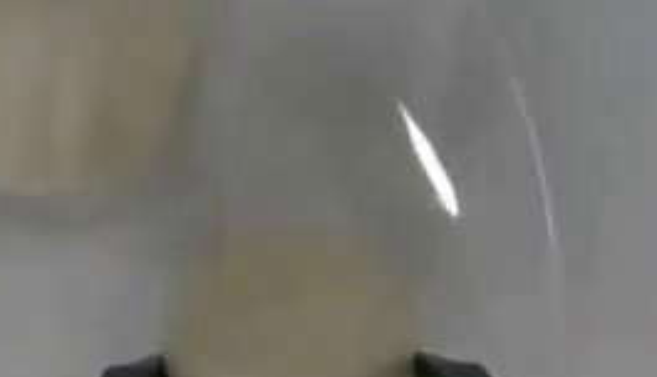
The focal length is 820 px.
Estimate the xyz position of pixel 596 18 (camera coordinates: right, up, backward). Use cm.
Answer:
(8.6, 5.5, -27.5)

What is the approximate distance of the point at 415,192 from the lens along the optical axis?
24.2 cm

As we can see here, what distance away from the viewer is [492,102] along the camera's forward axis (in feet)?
0.79

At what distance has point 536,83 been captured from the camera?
0.877ft

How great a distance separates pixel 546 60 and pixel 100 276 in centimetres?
15.5

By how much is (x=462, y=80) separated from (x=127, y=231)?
10.4cm

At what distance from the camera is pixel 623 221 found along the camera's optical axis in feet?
0.92

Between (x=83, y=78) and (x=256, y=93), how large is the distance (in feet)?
0.16

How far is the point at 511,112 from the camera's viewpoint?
24.4cm

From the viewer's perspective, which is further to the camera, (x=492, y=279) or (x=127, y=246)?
(x=492, y=279)

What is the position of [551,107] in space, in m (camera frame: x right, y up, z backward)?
(0.071, 0.026, -0.270)

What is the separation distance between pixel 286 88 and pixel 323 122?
15 mm

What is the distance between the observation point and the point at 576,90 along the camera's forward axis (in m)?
0.27

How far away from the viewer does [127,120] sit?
21.0 cm

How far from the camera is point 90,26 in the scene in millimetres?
205

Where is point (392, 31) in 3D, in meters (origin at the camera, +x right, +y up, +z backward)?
(0.018, 0.044, -0.232)

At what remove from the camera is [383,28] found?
0.23 metres

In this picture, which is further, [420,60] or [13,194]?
[420,60]

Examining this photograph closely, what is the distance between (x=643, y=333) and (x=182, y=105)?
0.575 feet

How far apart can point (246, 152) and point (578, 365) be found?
134 mm
